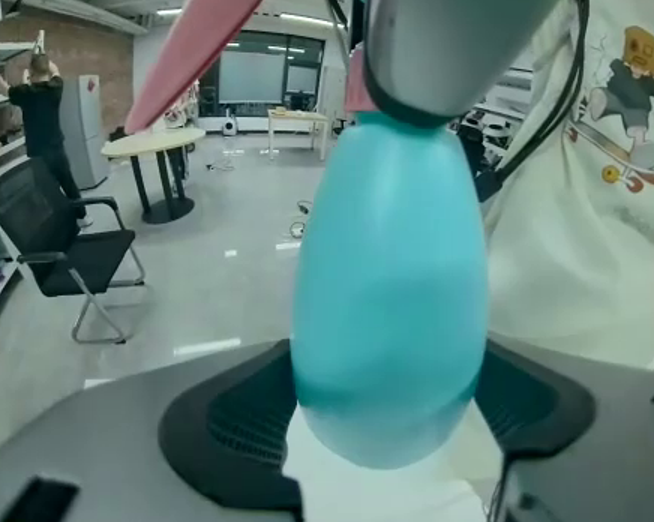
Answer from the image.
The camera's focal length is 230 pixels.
[request] Judge whether the teal bottle @ (389, 282) lies more than 0.097 m away from the camera.
[reply] Nope.
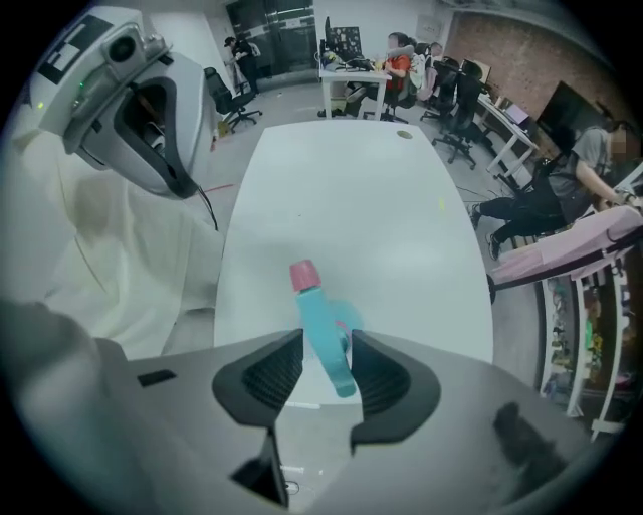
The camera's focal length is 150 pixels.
[request] Judge whether the spot at pixel (255, 273) lies more than 0.7 m away from the camera.
[reply] Nope.
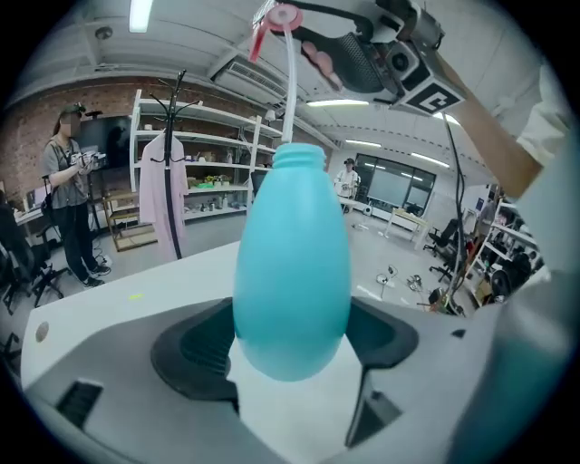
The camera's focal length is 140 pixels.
[request] Judge whether the bottle @ (293, 264) lies more than 0.03 m away from the camera.
[reply] Yep.
